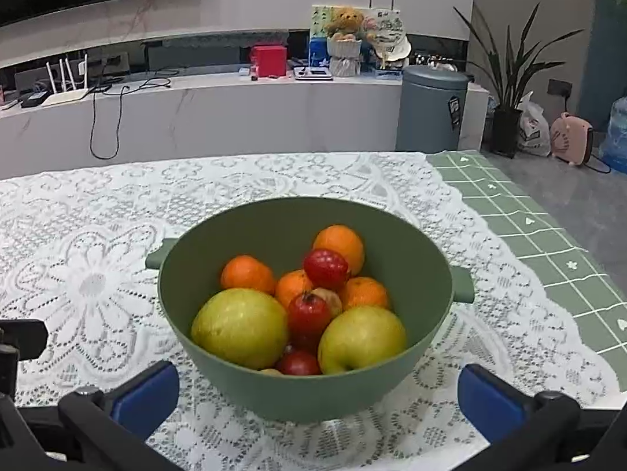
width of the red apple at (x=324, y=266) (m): 0.04
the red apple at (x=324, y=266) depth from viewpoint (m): 0.32
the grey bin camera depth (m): 1.42
